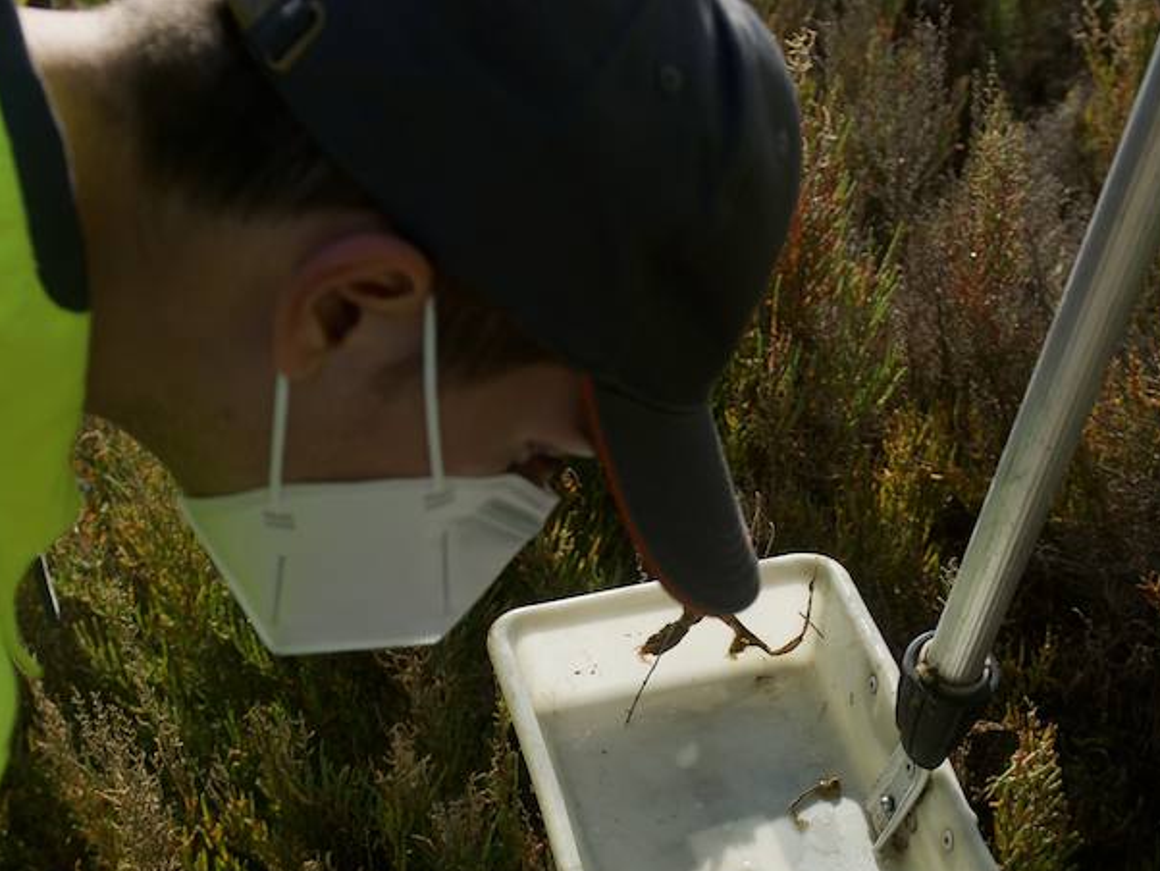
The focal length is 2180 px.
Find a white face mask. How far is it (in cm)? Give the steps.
Location: (365, 542)
Edges: (222, 571), (559, 501)
Span in pixels = √((559 − 222)² + (571 − 501)²) = 344 px
True span ≈ 14.4 cm
Distance from the camera = focal length × true span / span in pixels = 2180 × 14.4 / 344 = 91.3 cm
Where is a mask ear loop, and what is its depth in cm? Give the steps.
Location: (432, 394)
Edges: (428, 299), (436, 501)
Span in pixels = √((436 − 428)² + (501 − 299)²) = 202 px
True span ≈ 7.8 cm
Distance from the camera = focal length × true span / span in pixels = 2180 × 7.8 / 202 = 84.2 cm
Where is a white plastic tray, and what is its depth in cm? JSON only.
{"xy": [737, 862], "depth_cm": 131.0}
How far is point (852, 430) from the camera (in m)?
1.473
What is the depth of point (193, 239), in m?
0.788
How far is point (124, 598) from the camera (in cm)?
137.1
